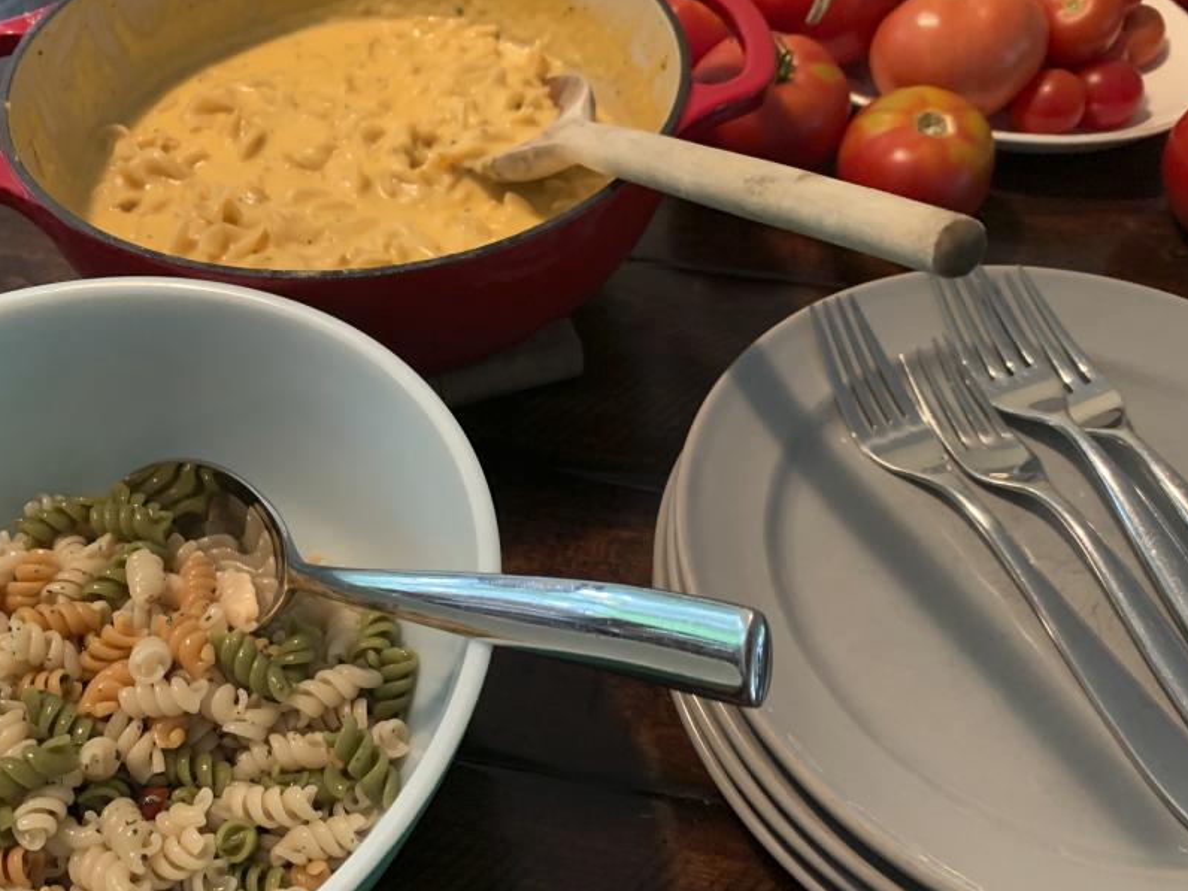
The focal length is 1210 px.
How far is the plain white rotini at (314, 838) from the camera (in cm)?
31.3
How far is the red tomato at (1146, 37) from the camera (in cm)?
61.5
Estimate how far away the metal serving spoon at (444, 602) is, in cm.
27.1
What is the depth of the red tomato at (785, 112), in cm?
56.6
